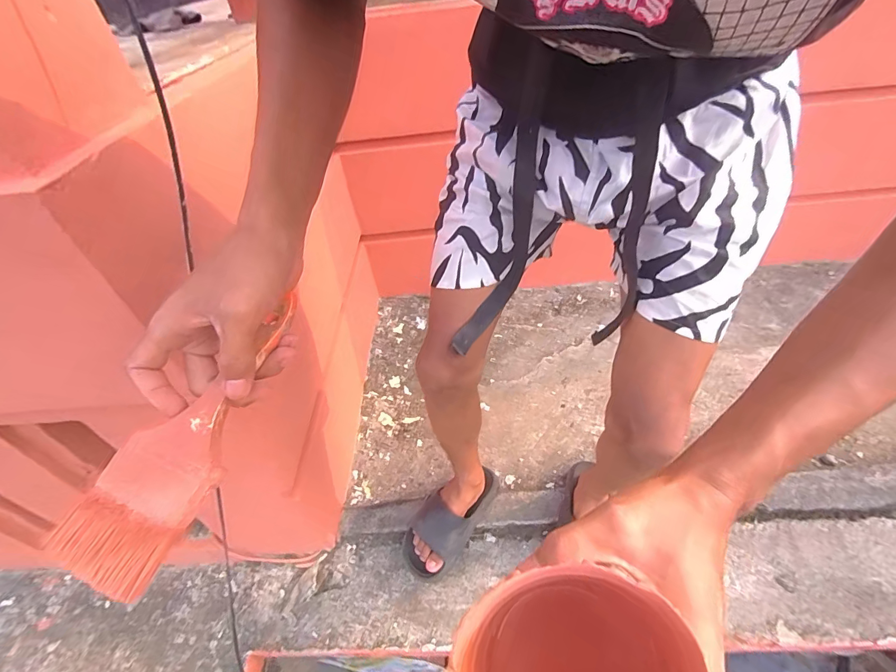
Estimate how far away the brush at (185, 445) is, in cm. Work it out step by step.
Edges: (296, 297), (71, 573)
Physical span parallel to the image plane ≈ 23.1 cm
Apparent span = √((296 − 71)² + (573 − 297)²) = 356 px
Focal length ≈ 410 px
Depth = focal length × physical span / apparent span = 410 × 23.1 / 356 = 26.6 cm
